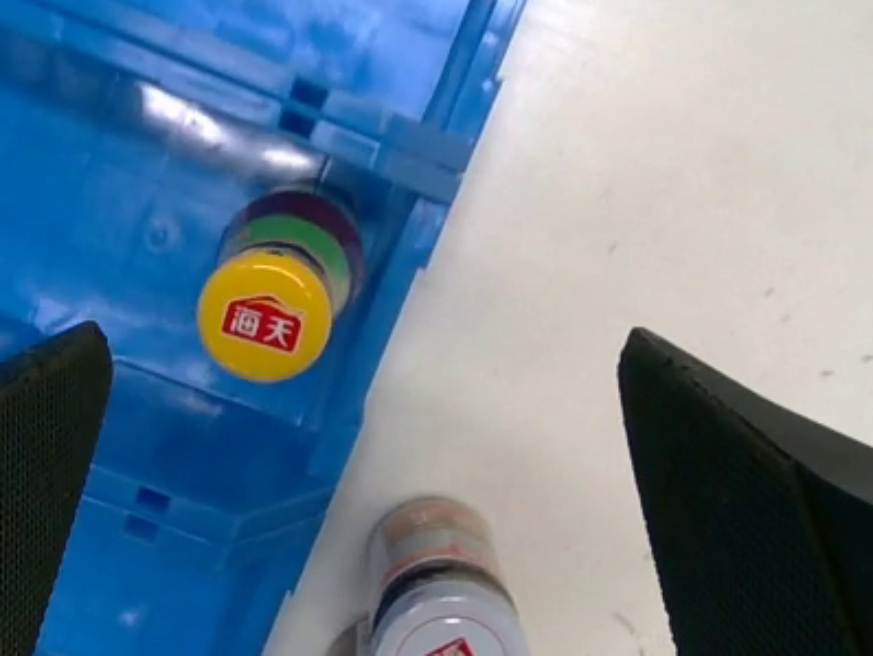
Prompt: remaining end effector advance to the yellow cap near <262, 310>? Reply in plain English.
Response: About 1.6 inches.

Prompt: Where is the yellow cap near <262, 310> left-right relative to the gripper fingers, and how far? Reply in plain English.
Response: From here, 1.1 inches left.

